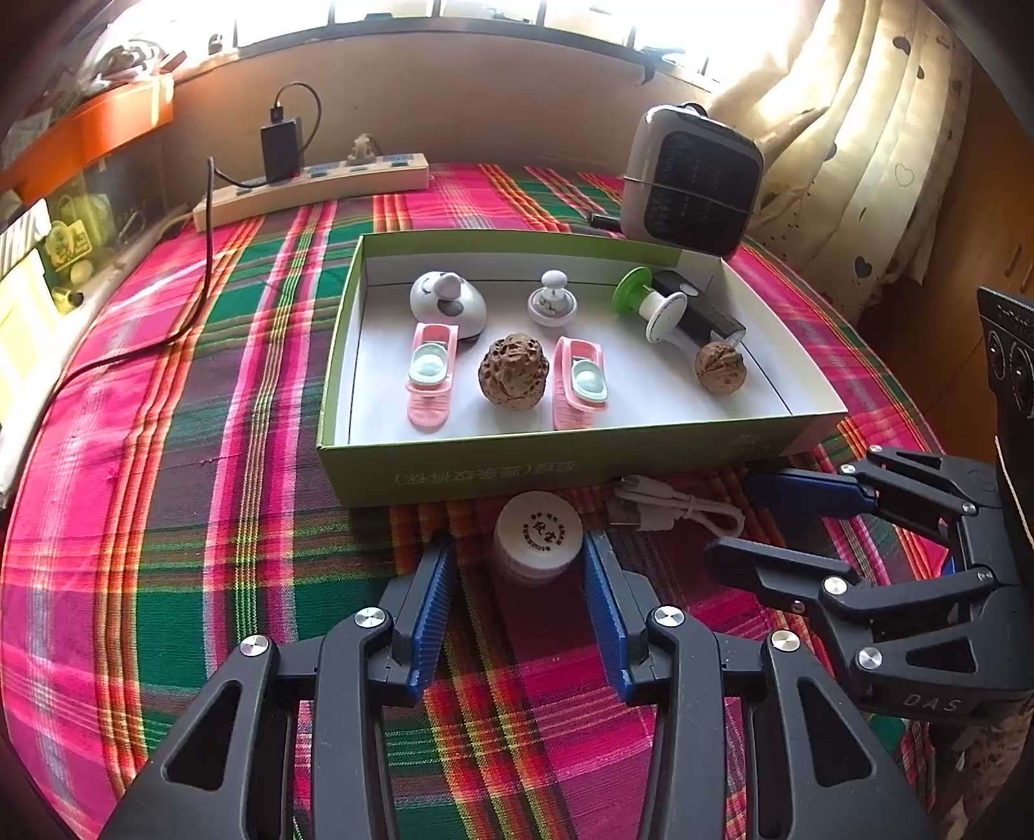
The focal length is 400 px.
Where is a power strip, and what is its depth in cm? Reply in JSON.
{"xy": [310, 187], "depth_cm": 28.7}
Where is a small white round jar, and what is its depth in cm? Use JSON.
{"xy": [537, 534], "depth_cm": 11.4}
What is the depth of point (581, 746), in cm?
9.2
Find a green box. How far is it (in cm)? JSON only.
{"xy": [568, 455], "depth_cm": 12.4}
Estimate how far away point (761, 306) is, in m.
0.205
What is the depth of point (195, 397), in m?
0.147
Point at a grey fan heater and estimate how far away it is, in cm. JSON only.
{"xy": [694, 180], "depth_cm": 23.9}
